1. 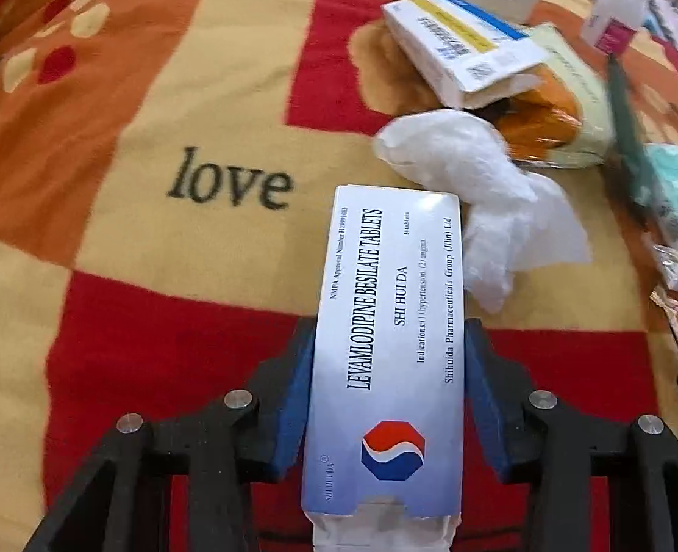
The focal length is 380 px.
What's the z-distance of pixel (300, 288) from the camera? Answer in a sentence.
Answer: It's 13.6 cm away.
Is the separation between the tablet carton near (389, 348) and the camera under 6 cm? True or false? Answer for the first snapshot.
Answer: False.
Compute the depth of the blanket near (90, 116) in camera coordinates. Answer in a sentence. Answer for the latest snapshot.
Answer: It's about 15.7 cm away.
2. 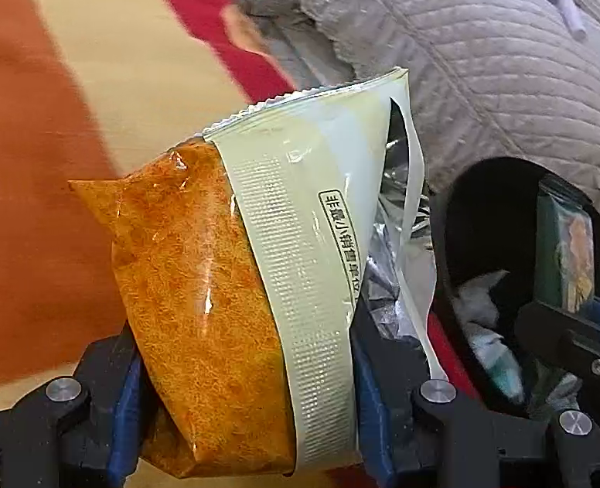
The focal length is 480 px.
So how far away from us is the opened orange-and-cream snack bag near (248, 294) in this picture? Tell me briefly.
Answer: Roughly 9.4 cm from the viewpoint.
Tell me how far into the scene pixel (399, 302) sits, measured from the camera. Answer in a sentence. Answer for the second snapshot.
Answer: It's roughly 12.0 cm from the lens.
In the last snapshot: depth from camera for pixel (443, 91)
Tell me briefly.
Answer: About 80.9 cm.
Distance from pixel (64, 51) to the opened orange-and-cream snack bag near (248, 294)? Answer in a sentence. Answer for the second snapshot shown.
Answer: It comes to 18.9 cm.
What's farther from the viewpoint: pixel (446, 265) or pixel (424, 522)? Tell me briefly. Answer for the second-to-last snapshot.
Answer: Farther: pixel (446, 265)
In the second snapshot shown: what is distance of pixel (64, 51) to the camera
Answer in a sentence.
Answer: It's 20.6 cm away.
